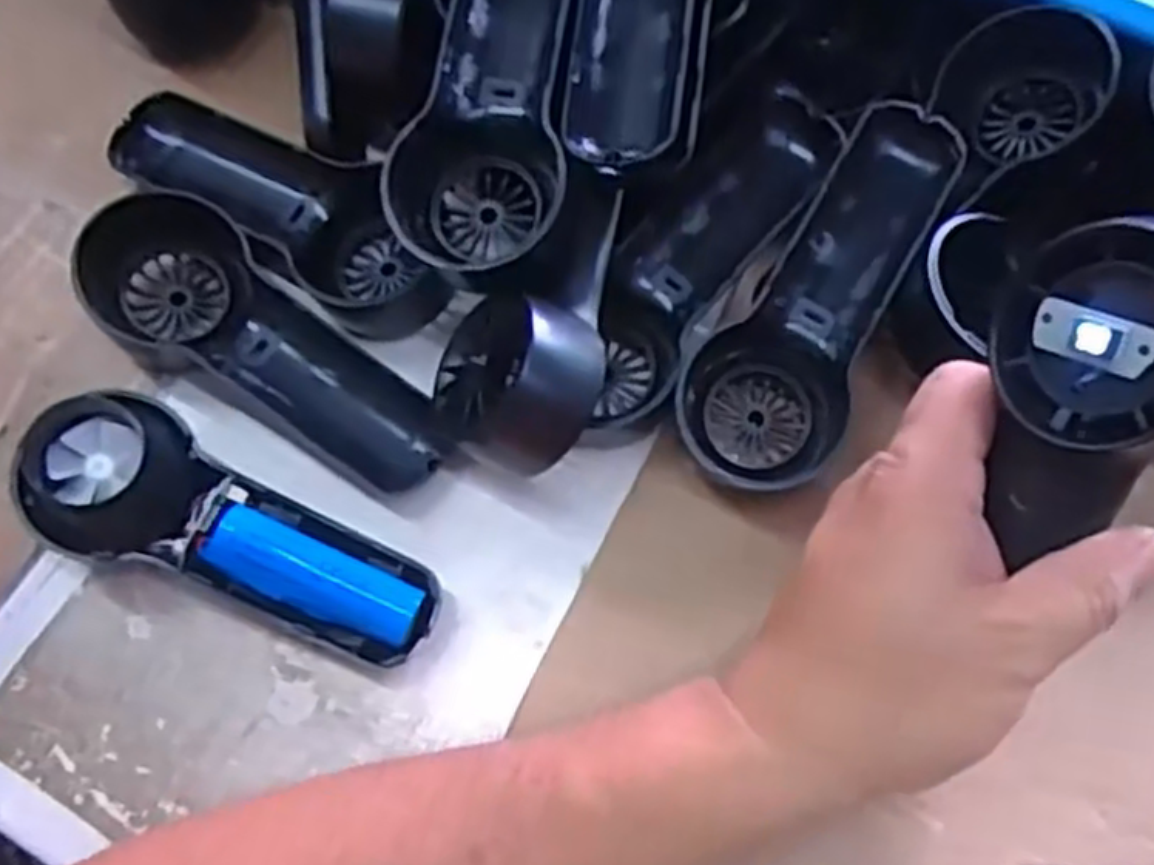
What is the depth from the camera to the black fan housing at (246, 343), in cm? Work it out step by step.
Edges: (100, 210), (414, 490)
Actual size parallel to the image plane: about 15.8 cm
Size in the image = sqrt((414 - 100)^2 + (490 - 210)^2) = 421 px
Focal length: about 1020 px
Distance = focal length * actual size / size in the image = 1020 * 15.8 / 421 = 38.3 cm
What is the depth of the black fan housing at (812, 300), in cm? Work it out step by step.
Edges: (955, 127), (713, 477)
Actual size parallel to the image plane: about 15.7 cm
Size in the image = sqrt((955 - 713)^2 + (477 - 127)^2) = 426 px
Distance = focal length * actual size / size in the image = 1020 * 15.7 / 426 = 37.6 cm
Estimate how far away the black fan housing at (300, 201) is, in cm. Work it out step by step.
Edges: (142, 100), (446, 309)
Actual size parallel to the image plane: about 14.6 cm
Size in the image = sqrt((446 - 142)^2 + (309 - 100)^2) = 369 px
Distance = focal length * actual size / size in the image = 1020 * 14.6 / 369 = 40.4 cm
